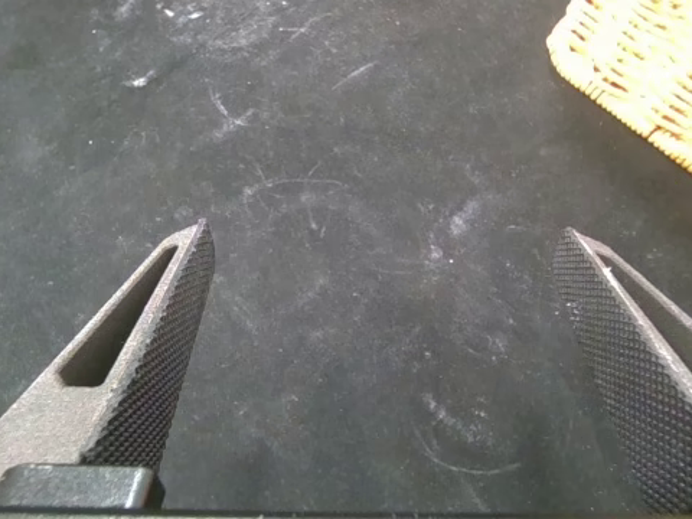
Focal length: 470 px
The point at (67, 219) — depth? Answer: Approx. 0.223 metres.
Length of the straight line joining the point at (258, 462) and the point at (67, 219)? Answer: Approx. 0.146 metres.
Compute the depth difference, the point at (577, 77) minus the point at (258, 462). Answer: Approx. 0.038 metres.
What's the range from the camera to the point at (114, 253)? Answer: Approx. 0.213 metres.
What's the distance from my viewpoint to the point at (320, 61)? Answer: Approx. 0.239 metres.
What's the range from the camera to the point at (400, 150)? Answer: Approx. 0.214 metres.
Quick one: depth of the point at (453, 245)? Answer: Approx. 0.195 metres.
